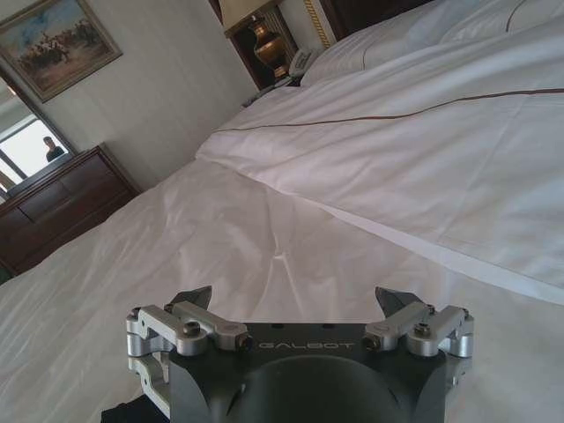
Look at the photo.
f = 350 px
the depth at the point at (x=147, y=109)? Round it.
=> The point at (x=147, y=109) sits about 318 cm away.
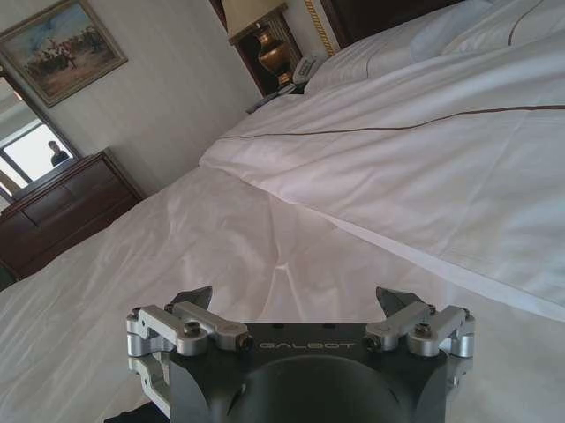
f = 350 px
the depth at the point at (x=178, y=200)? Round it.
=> The point at (x=178, y=200) sits about 114 cm away.
